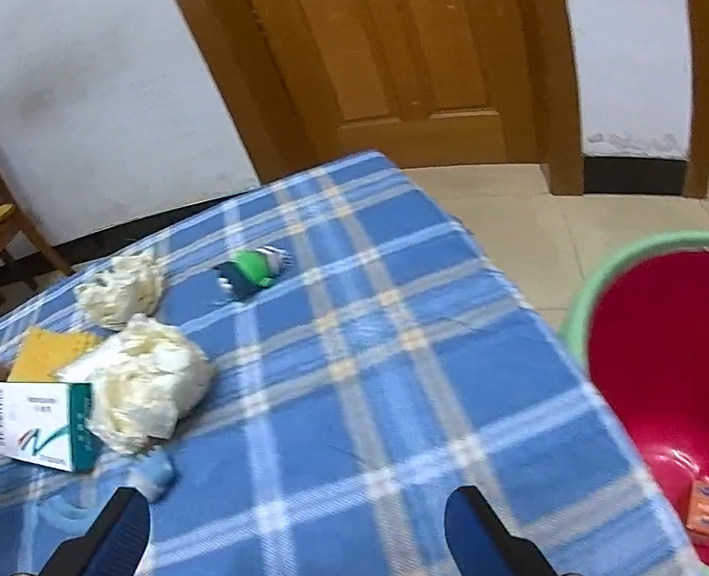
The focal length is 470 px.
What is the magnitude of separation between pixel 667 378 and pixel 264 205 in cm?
38.4

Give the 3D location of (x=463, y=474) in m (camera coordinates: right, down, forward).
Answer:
(0.045, 0.072, 0.169)

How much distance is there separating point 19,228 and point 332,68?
1296mm

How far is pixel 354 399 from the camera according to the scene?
21.0 cm

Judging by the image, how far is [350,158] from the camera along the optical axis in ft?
1.403

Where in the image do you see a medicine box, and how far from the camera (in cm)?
(40,424), 20.9 cm

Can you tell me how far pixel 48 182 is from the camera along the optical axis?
4.961 ft

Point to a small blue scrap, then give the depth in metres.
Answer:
[154,476], 0.187 metres

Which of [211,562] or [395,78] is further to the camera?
[395,78]

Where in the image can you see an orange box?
(707,507)

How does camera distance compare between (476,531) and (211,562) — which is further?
(211,562)

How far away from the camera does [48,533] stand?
18.2 centimetres

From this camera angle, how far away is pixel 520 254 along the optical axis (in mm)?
1124

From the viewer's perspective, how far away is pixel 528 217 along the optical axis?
122.5cm

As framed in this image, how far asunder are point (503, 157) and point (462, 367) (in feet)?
4.617

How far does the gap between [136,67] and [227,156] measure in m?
0.420

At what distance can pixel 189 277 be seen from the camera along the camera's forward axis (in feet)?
1.103

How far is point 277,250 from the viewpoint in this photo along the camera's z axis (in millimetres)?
303

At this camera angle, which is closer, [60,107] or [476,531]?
[476,531]

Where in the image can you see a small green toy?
(251, 270)

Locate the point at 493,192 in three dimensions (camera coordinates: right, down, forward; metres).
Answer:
(0.424, -0.299, 1.351)
